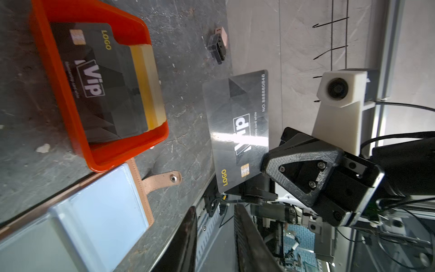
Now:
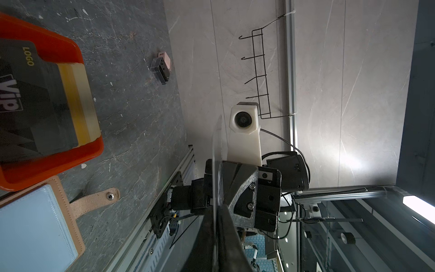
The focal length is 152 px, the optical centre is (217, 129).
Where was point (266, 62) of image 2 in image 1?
[349, 28]
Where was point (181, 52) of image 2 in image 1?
[238, 26]
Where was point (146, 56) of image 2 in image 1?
[204, 33]
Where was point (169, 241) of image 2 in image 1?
[219, 221]
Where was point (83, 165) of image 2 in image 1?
[151, 147]
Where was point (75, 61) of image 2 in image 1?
[144, 42]
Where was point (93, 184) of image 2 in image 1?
[159, 163]
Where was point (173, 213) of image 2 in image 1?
[224, 195]
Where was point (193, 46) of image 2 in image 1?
[252, 17]
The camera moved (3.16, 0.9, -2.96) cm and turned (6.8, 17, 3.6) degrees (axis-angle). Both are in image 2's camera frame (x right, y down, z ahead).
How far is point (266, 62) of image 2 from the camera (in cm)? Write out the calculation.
In image 1: (349, 28)
Lens distortion: small, but non-square pixels can throw off triangulation
Depth by eye ≈ 64.0 cm
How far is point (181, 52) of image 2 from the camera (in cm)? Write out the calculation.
In image 1: (238, 26)
Lens distortion: small, but non-square pixels can throw off triangulation
Depth by eye ≈ 66.3 cm
